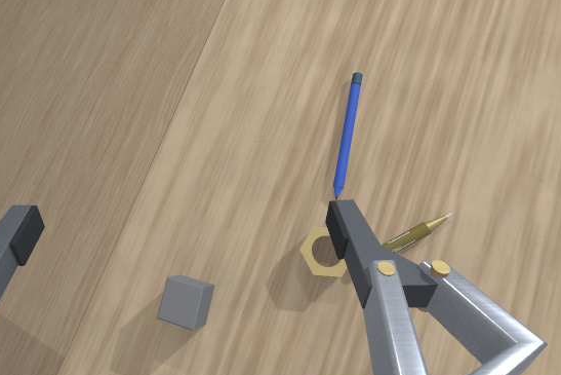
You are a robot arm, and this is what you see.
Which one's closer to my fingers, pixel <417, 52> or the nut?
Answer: the nut
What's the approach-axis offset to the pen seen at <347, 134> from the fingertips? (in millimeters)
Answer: 189 millimeters
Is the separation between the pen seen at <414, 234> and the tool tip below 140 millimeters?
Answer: nope
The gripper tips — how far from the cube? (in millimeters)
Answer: 210 millimeters
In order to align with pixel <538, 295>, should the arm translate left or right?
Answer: right
